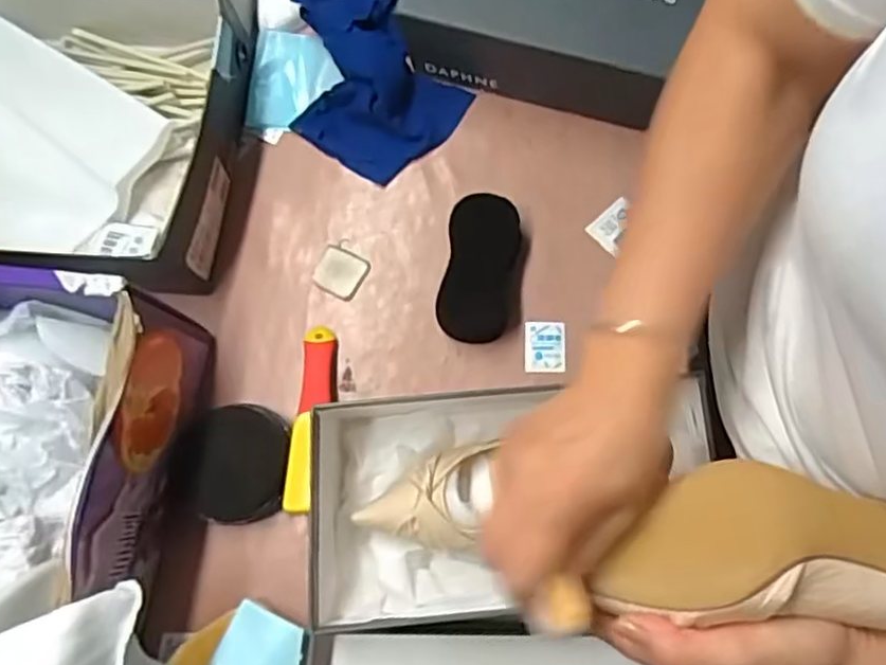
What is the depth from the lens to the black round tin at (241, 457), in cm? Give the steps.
Edges: (234, 403), (234, 526)
Physical size across the line of sight ≈ 10.0 cm
Apparent size = 526 - 403 = 123 px
Focal length ≈ 700 px
Depth = focal length · physical size / apparent size = 700 · 10.0 / 123 = 56.9 cm
